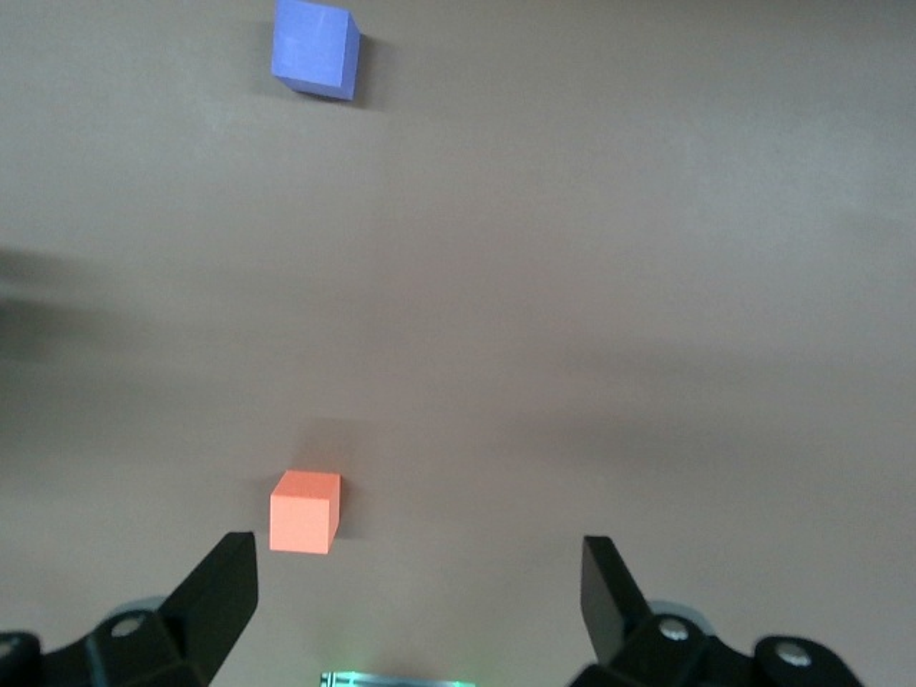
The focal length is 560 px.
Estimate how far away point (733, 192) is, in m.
0.556
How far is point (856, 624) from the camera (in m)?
0.684
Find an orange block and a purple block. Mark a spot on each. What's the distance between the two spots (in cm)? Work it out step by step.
Orange block: pixel (305, 514), depth ≈ 56.3 cm
Purple block: pixel (314, 47), depth ≈ 45.9 cm
Difference across the image ≈ 42.3 cm
Depth difference = 56.3 - 45.9 = 10.4 cm
Total distance = √(difference across the image² + depth difference²) = √(42.3² + 10.4²) = 43.6 cm
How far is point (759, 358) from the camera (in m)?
0.598
